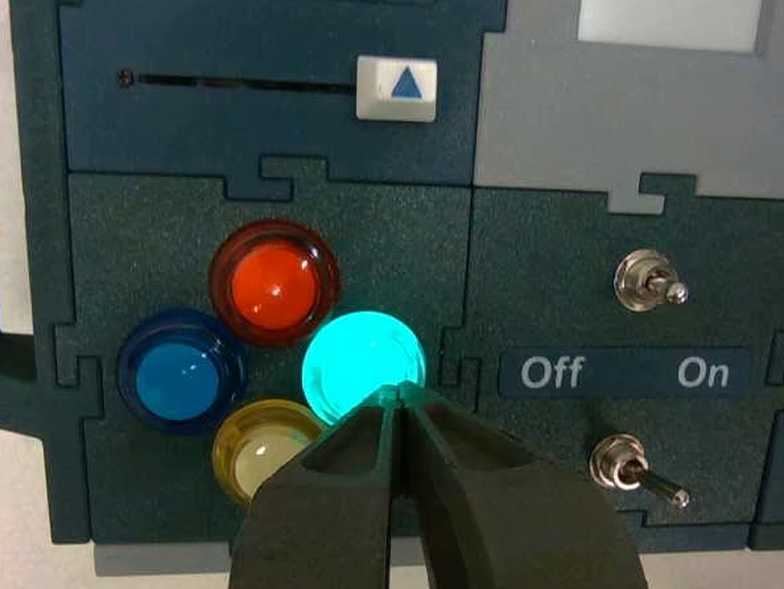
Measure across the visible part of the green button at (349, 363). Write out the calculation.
True span ≈ 3.2 cm
Endpoints: (303, 384), (415, 335)
Span in pixels = sqrt((415 - 303)^2 + (384 - 335)^2) = 122 px
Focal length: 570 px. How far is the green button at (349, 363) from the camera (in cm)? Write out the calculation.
Distance from the camera = focal length * true span / span in pixels = 570 * 3.2 / 122 = 15.0 cm
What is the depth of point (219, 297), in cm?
13.9
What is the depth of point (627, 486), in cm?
16.1
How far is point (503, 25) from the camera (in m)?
0.139
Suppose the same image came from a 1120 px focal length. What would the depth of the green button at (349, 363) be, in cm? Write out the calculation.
Distance from the camera = focal length * true span / span in pixels = 1120 * 3.2 / 122 = 29.4 cm
